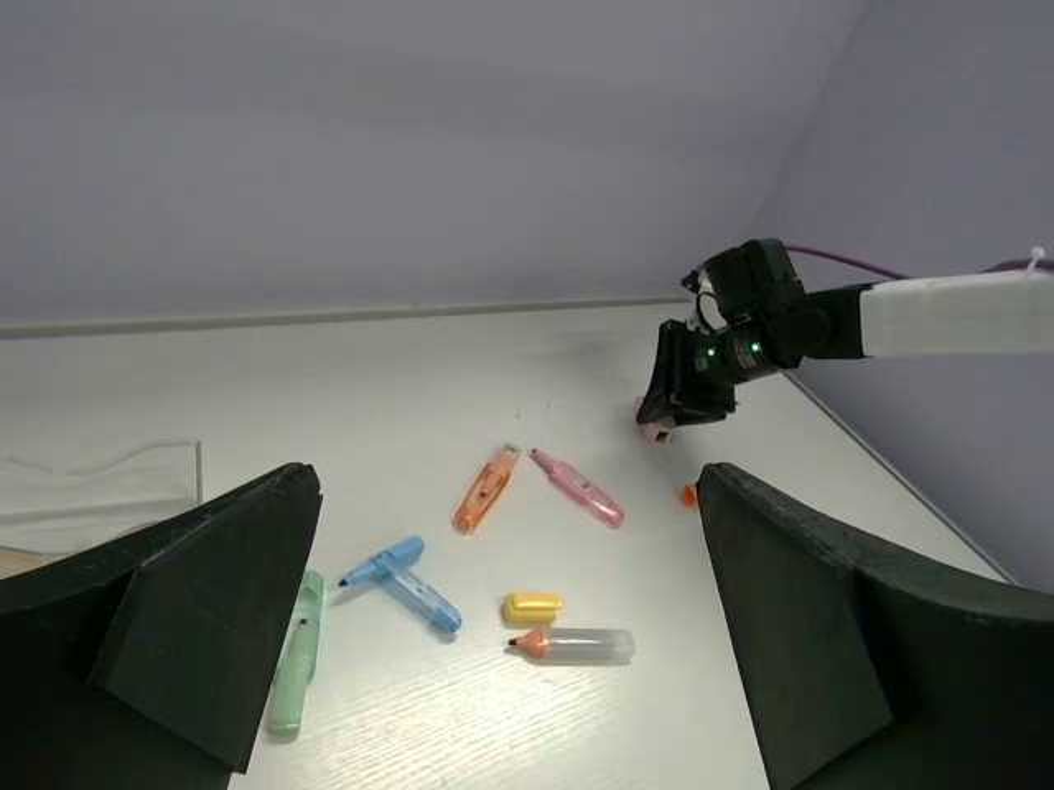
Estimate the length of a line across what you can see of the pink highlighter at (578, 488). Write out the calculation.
Physical size ≈ 11.6 cm
Edges: (532, 449), (621, 523)
Size in pixels = √((621 − 532)² + (523 − 449)²) = 116 px
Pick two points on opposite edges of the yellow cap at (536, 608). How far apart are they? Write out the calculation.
Physical size ≈ 4.6 cm
Edges: (503, 608), (560, 608)
Size in pixels = 560 − 503 = 57 px
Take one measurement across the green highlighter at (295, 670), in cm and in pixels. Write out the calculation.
Physical size ≈ 11.5 cm
Edges: (280, 734), (319, 574)
Size in pixels = √((319 − 280)² + (734 − 574)²) = 165 px
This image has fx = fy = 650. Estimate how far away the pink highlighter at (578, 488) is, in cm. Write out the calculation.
Distance = focal length × physical size ÷ size in pixels = 650 × 11.6 ÷ 116 = 65.0 cm
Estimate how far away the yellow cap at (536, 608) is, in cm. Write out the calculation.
Distance = focal length × physical size ÷ size in pixels = 650 × 4.6 ÷ 57 = 52.5 cm
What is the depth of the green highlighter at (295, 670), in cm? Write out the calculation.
Distance = focal length × physical size ÷ size in pixels = 650 × 11.5 ÷ 165 = 45.3 cm
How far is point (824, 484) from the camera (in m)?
0.763
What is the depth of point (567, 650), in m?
0.497
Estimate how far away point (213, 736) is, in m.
0.103
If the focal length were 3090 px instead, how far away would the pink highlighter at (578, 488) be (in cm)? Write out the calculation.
Distance = focal length × physical size ÷ size in pixels = 3090 × 11.6 ÷ 116 = 309.0 cm
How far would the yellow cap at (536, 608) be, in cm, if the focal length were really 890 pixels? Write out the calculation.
Distance = focal length × physical size ÷ size in pixels = 890 × 4.6 ÷ 57 = 71.8 cm
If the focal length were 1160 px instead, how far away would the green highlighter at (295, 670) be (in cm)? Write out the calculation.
Distance = focal length × physical size ÷ size in pixels = 1160 × 11.5 ÷ 165 = 80.8 cm
